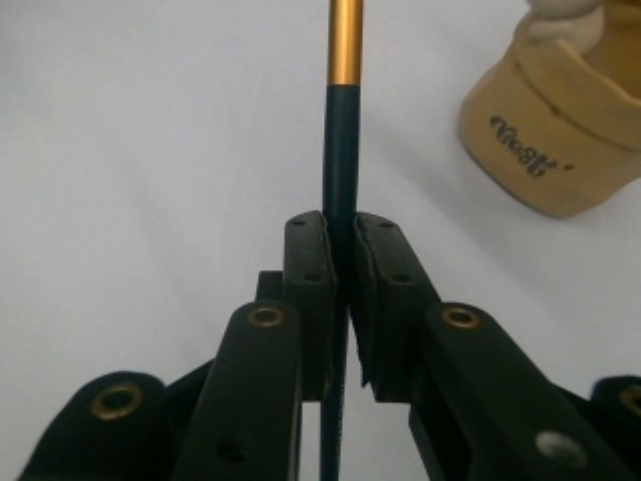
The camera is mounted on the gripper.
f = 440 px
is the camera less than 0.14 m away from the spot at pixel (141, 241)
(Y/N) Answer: N
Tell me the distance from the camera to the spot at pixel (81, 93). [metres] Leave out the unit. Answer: 0.237
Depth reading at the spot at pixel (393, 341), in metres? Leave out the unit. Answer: 0.072
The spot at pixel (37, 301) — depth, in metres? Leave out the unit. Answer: 0.191
